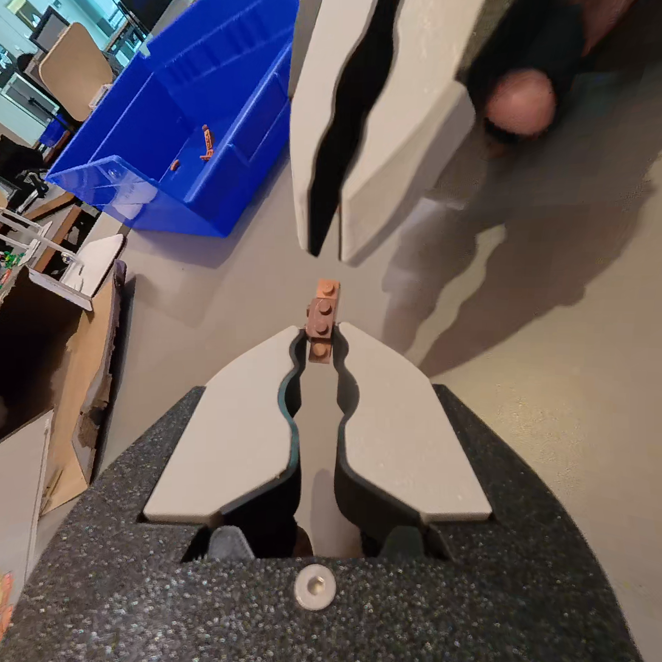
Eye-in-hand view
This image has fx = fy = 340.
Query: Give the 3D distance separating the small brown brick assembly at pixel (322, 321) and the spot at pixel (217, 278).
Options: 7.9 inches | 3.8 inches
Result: 7.9 inches
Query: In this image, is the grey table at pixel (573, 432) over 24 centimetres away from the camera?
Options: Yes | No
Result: No
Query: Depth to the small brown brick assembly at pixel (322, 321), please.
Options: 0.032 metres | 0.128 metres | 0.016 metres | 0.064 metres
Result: 0.128 metres
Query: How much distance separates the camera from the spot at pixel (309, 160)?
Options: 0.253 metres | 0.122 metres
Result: 0.122 metres
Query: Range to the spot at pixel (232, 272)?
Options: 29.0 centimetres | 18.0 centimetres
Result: 29.0 centimetres
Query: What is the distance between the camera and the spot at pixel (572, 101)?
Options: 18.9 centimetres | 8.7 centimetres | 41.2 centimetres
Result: 18.9 centimetres
